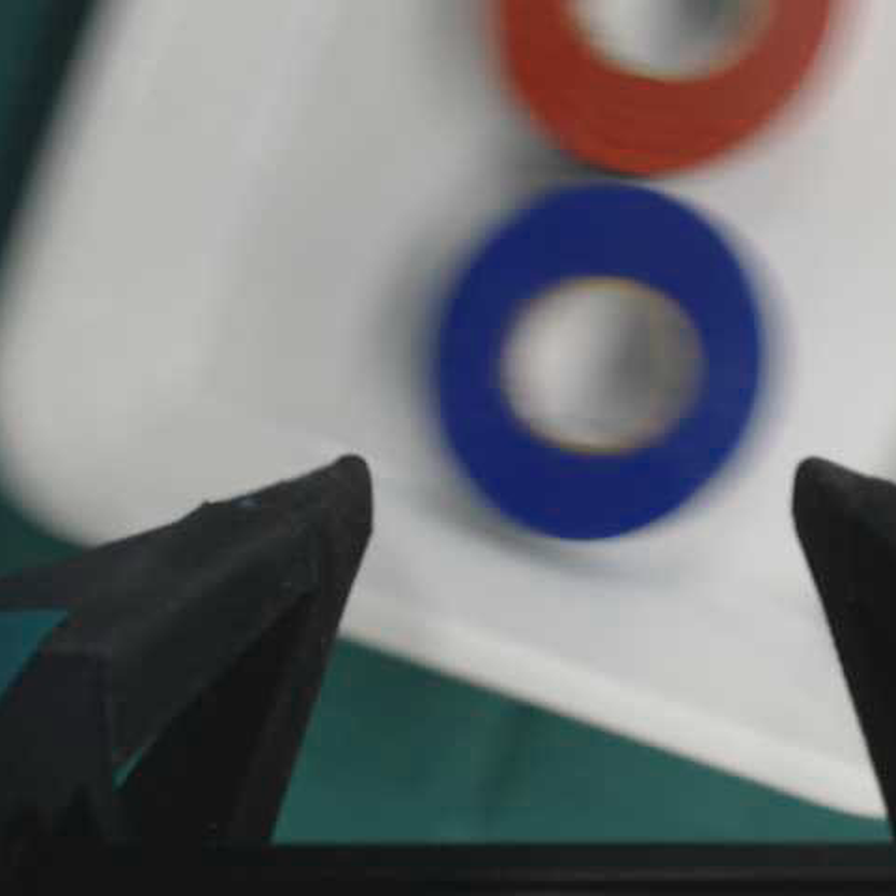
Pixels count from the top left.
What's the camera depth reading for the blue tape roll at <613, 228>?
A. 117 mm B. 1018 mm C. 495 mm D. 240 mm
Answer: D
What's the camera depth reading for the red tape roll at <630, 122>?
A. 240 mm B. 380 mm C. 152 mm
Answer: A
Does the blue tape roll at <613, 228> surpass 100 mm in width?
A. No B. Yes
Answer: A
